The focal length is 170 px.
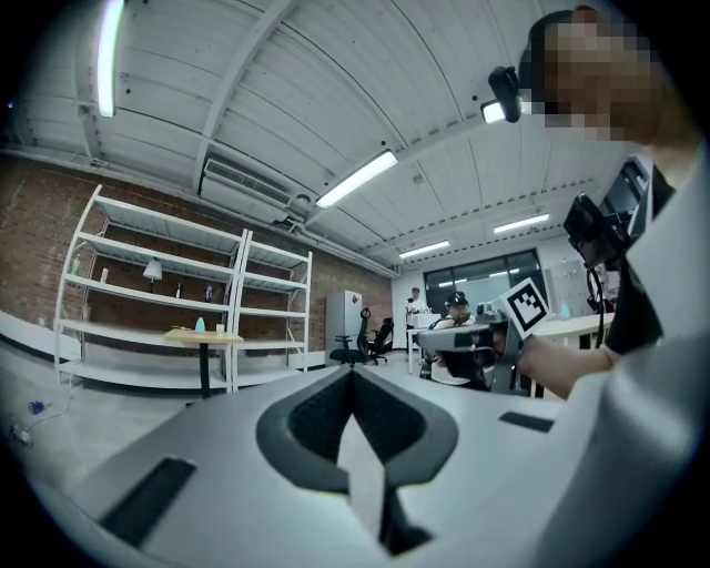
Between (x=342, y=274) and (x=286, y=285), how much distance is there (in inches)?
71.09

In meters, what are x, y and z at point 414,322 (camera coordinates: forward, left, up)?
(2.965, -1.088, -0.732)

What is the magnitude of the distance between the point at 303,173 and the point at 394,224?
6.696 ft

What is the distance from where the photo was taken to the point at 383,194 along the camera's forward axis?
8.201 feet

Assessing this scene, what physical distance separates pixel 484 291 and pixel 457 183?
128.17 inches

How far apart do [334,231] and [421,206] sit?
1.856 metres

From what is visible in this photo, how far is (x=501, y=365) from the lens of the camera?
0.160 meters

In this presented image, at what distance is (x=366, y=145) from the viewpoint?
1.669 m

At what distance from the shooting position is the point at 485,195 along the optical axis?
2.290 metres

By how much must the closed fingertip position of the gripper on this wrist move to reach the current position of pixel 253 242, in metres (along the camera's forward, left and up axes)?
(1.758, 1.281, 0.560)

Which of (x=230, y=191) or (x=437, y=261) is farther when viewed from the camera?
(x=437, y=261)

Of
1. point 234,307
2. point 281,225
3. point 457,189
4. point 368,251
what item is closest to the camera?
point 234,307

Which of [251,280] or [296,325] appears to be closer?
[251,280]

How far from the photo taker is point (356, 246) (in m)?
4.331

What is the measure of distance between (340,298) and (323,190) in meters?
1.897

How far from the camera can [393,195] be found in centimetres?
251.7

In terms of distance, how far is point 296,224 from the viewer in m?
2.676

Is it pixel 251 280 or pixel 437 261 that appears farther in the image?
pixel 437 261

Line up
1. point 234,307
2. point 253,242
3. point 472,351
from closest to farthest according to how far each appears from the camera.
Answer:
point 472,351 → point 234,307 → point 253,242

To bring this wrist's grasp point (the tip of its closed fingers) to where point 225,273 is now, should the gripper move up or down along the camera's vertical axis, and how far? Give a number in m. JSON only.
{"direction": "up", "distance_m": 0.169}

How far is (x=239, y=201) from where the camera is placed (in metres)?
1.988

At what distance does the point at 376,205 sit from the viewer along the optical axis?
2.764 meters

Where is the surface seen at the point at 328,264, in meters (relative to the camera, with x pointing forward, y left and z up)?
(3.707, 0.601, 0.413)

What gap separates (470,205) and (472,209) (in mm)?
120

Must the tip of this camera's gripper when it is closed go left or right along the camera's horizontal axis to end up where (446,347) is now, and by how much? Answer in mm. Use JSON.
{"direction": "right", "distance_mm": 108}

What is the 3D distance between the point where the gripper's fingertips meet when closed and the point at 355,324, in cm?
310.2

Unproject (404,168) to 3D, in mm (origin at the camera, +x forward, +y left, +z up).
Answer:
(1987, -668, 1582)
